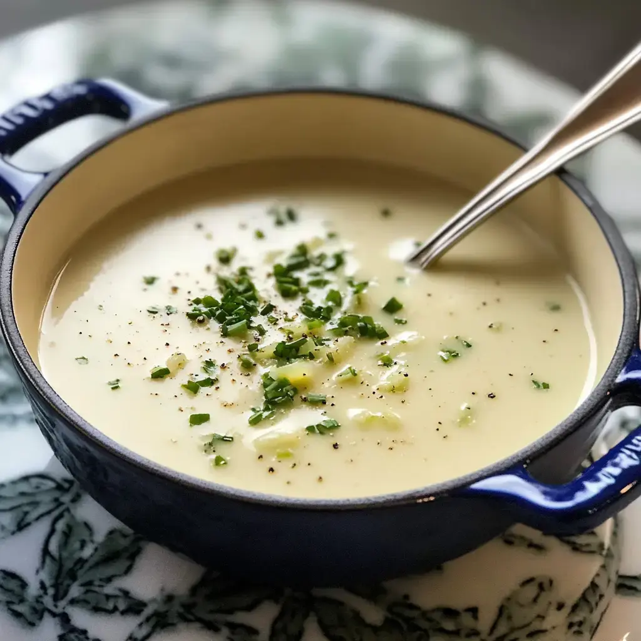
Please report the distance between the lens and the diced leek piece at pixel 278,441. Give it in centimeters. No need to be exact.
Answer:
32 centimetres.
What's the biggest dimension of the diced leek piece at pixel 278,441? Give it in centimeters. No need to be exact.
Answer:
1 centimetre.
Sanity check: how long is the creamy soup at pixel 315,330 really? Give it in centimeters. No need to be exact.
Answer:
14 centimetres.
